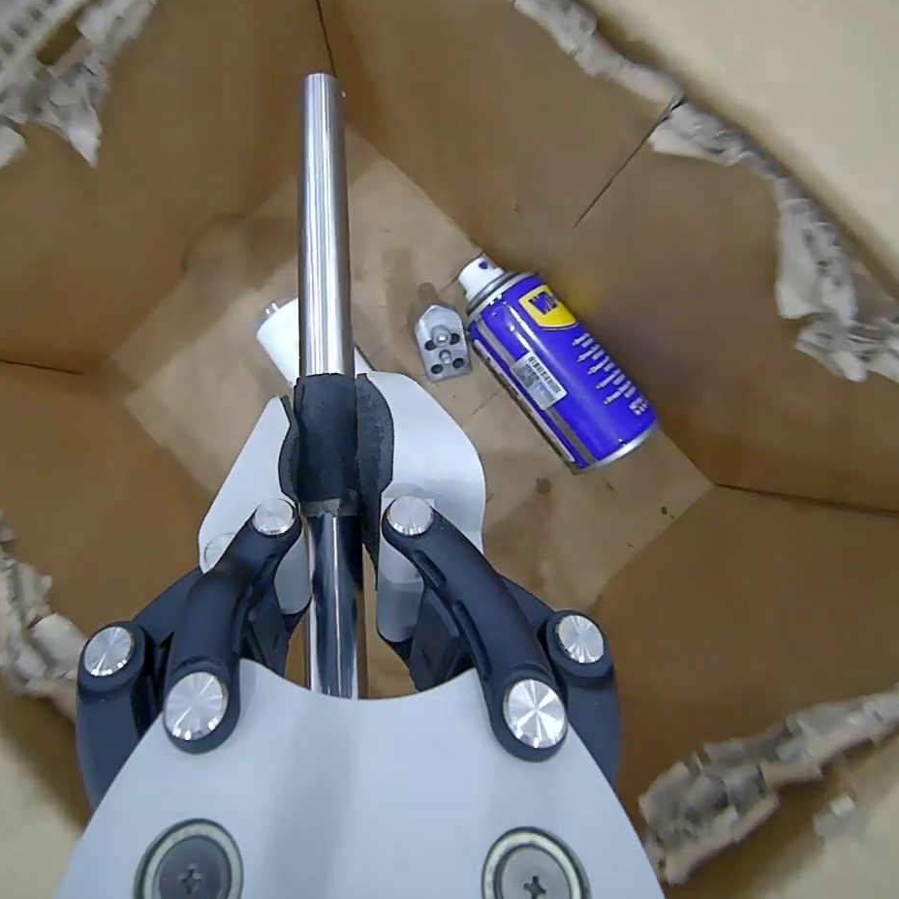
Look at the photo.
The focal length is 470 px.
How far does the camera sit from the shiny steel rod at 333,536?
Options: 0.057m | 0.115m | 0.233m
0.115m
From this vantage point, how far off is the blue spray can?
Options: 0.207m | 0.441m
0.207m
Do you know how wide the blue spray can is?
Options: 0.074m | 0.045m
0.045m
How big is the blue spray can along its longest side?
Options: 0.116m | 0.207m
0.116m
